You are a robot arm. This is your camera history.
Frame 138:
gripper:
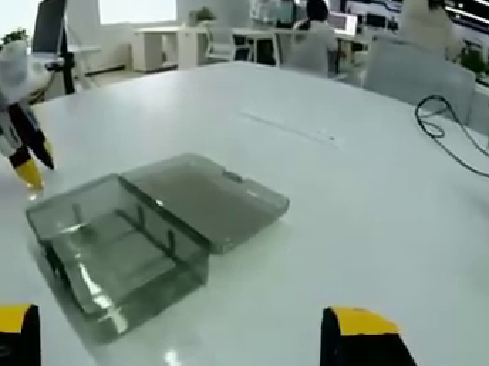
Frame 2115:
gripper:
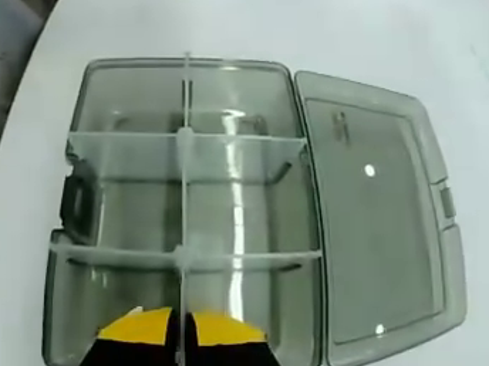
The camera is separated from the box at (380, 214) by 16.2 centimetres.
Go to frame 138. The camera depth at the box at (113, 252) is 27.2 centimetres.
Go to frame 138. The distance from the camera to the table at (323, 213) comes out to 36.4 centimetres.
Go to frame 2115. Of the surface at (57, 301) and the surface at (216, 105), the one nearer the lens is the surface at (57, 301).
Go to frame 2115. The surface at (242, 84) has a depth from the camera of 16.7 centimetres.
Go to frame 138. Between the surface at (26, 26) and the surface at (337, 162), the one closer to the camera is the surface at (337, 162).
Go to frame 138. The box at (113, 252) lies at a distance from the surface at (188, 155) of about 17.4 centimetres.
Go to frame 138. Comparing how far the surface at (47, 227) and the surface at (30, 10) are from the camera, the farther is the surface at (30, 10).
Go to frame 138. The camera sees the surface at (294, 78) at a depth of 105.9 centimetres.
